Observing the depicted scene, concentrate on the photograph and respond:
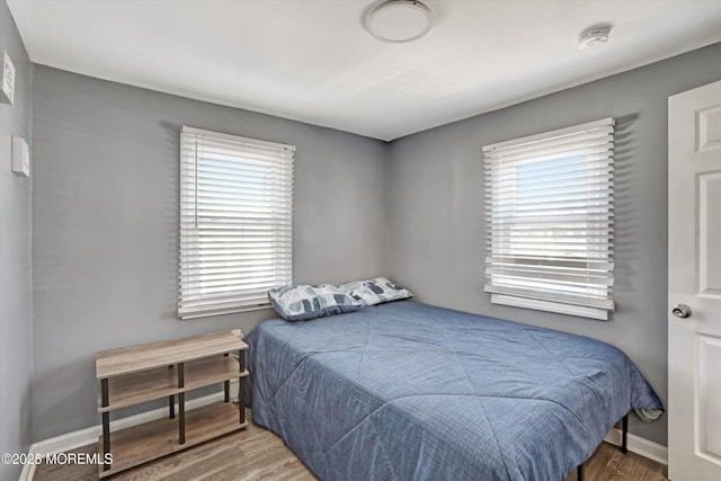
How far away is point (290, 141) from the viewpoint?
123 inches

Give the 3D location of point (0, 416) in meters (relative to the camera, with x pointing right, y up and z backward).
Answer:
(-1.49, -0.73, -1.44)

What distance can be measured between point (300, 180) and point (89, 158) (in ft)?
5.03

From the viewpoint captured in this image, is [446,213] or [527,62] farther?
[446,213]

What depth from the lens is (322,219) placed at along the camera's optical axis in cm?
337

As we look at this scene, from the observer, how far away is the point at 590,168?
231 cm

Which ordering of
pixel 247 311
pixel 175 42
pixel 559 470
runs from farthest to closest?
pixel 247 311 → pixel 175 42 → pixel 559 470

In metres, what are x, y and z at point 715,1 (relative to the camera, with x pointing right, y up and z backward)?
(1.57, 1.06, -1.54)

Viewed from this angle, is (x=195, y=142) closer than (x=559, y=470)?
No

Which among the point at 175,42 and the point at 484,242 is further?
the point at 484,242

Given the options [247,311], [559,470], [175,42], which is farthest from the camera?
[247,311]

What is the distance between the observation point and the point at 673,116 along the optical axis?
6.20ft

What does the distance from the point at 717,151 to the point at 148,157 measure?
3.36 m

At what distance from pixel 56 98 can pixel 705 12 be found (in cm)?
353

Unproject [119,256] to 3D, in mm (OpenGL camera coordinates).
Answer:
(-1627, -107, -2354)

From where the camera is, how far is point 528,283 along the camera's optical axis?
2.65m

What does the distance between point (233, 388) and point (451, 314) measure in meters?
1.86

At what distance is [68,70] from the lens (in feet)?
7.15

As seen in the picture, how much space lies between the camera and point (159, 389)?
6.98 ft

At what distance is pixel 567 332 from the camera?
2.45m

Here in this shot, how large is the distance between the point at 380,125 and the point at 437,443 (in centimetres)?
276

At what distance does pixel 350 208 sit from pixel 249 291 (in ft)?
4.30

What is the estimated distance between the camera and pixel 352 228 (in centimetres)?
360
